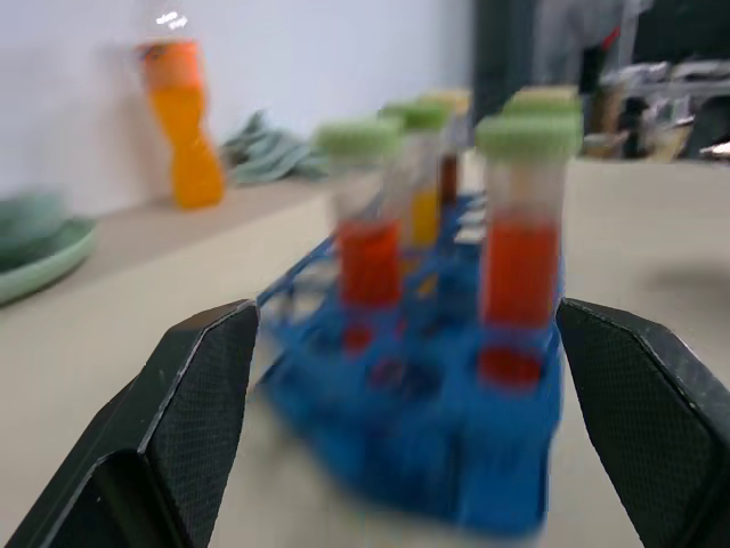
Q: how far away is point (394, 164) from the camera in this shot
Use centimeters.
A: about 17.3 centimetres
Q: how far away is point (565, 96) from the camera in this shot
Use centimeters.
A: about 20.5 centimetres
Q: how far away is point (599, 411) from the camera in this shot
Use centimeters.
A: about 8.4 centimetres
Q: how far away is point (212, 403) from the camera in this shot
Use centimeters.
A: about 7.4 centimetres
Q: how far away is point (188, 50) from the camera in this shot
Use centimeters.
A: about 47.1 centimetres
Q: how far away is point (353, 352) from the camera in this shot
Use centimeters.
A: about 17.3 centimetres
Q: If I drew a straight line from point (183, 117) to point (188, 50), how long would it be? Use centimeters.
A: about 6.8 centimetres
